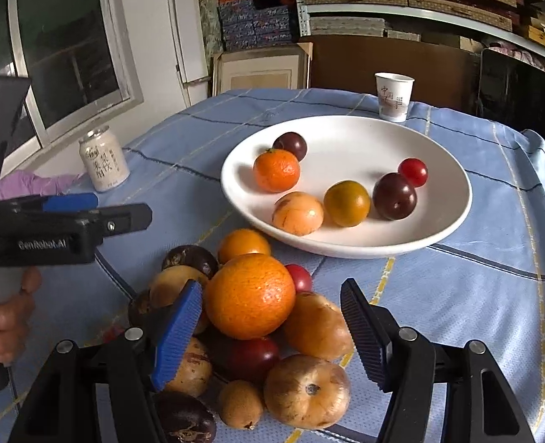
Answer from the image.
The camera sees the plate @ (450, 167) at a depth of 23.1 cm.
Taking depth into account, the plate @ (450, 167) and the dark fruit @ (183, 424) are 32.0 cm apart.
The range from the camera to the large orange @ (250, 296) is 11.4 cm.
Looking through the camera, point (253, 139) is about 30.9 cm away.
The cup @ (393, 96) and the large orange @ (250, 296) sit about 43.0 cm from each other.
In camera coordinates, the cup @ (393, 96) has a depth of 37.9 cm.
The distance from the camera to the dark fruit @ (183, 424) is 9.1 cm.
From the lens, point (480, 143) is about 33.4 cm away.
